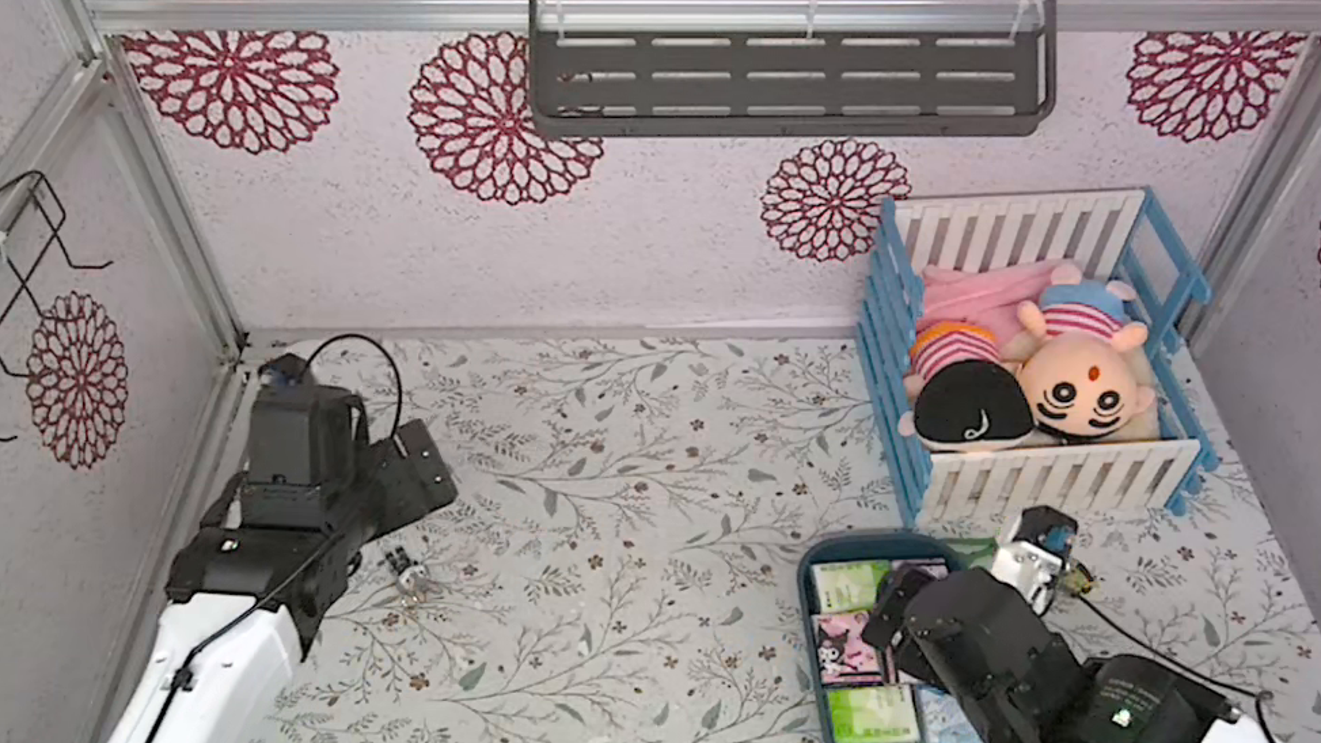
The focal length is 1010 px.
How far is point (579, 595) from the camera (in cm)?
101.4
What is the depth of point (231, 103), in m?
1.04
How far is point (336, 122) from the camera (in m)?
1.06
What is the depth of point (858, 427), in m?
1.16
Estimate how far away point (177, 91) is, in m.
1.03
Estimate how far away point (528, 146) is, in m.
1.09
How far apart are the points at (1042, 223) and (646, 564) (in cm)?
56.7
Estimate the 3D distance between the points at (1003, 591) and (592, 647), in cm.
49.5
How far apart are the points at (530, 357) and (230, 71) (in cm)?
43.9
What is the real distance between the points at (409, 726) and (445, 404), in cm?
39.1
